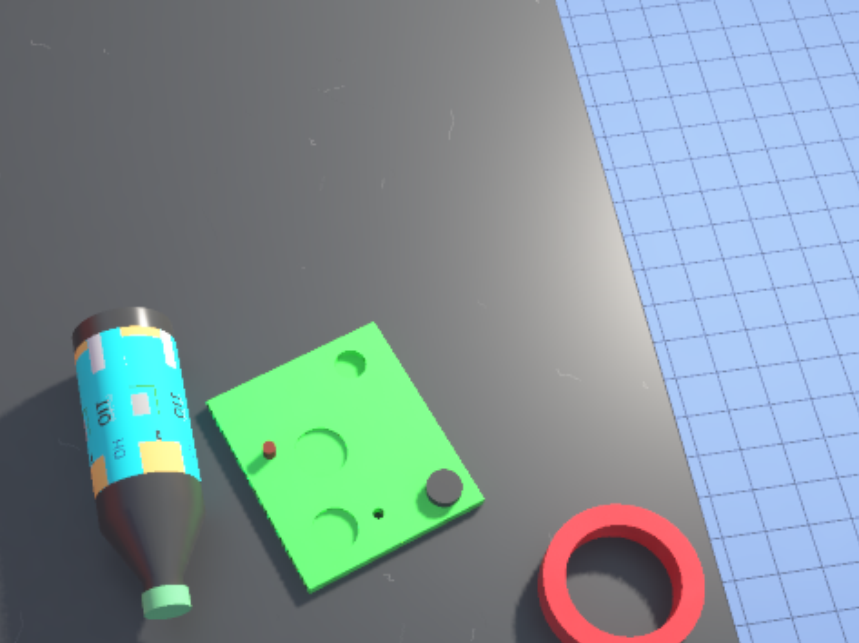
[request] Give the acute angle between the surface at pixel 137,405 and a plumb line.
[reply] About 82°
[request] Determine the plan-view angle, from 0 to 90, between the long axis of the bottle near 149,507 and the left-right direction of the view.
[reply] About 76°
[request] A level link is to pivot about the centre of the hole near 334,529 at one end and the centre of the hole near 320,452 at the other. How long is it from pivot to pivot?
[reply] About 6 centimetres
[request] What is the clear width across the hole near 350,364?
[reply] About 2 centimetres
